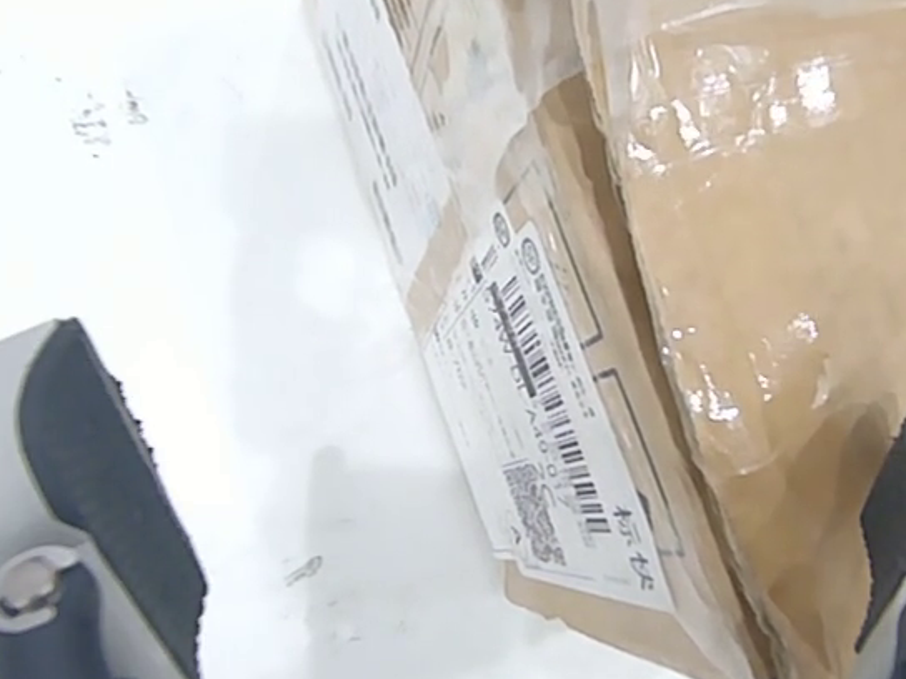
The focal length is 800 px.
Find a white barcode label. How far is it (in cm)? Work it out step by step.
Position in the image: (535, 441)
Opposite edges: (465, 261), (595, 592)
Apparent size = sqrt((595 - 465)^2 + (592 - 261)^2) = 356 px
Physical size: about 8.3 cm
Distance = focal length * physical size / apparent size = 800 * 8.3 / 356 = 18.7 cm
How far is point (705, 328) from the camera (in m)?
0.124
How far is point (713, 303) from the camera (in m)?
0.124
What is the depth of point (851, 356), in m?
0.130
